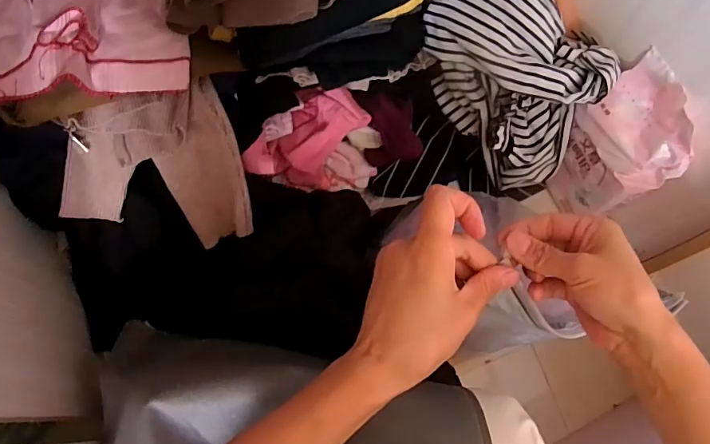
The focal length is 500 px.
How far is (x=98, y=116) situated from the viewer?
443mm

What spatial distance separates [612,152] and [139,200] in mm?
558

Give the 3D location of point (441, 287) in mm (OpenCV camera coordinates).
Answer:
(47, 36, 267)

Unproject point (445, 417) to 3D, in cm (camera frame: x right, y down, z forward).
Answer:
(6.4, 13.8, 32.7)

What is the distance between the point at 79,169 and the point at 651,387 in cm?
52.2

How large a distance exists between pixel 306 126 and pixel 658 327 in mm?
437

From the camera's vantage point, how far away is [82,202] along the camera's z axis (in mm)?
447

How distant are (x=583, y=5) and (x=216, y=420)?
666mm

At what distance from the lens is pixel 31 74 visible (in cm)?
35.1

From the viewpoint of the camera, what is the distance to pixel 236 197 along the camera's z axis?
1.701ft

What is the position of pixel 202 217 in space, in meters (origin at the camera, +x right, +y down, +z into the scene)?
(-0.168, -0.007, 0.529)

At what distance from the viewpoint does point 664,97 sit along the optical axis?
1.632 feet

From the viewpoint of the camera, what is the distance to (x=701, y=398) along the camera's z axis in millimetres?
234

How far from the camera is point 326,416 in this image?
261mm

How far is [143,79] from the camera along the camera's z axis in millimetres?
418

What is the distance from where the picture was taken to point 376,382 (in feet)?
0.874
